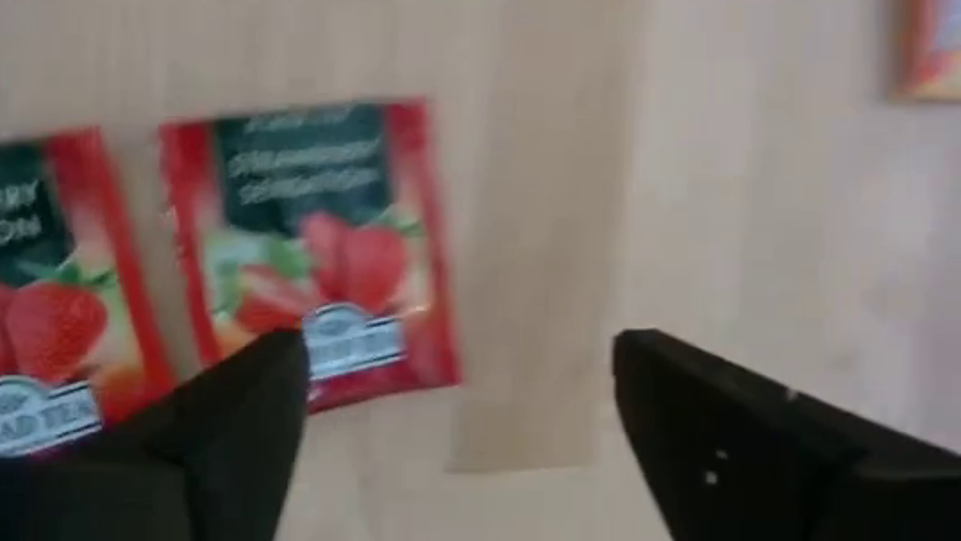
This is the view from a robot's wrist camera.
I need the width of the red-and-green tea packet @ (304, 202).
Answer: 6.5 cm
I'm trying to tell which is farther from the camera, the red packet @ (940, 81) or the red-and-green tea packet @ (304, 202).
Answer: the red packet
